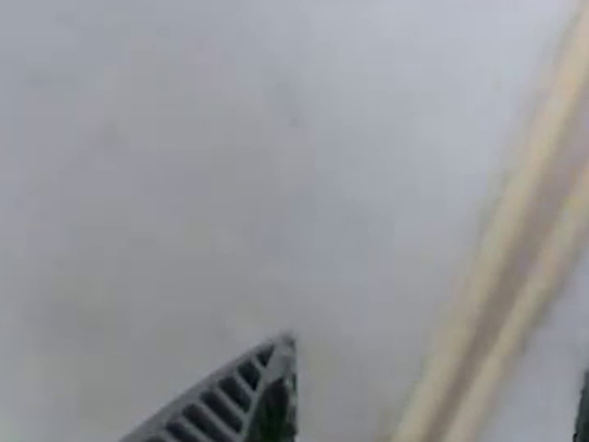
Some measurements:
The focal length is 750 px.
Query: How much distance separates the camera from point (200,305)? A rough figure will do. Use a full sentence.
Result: As far as I can tell, point (200,305) is 0.14 m from the camera.
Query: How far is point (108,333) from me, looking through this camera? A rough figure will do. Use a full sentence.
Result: The image puts point (108,333) at a depth of 0.14 m.
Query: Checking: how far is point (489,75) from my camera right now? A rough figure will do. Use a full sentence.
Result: From where the picture was taken, point (489,75) is about 0.12 m away.
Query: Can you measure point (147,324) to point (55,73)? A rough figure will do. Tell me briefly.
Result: Straight-line distance, point (147,324) to point (55,73): 0.05 m.
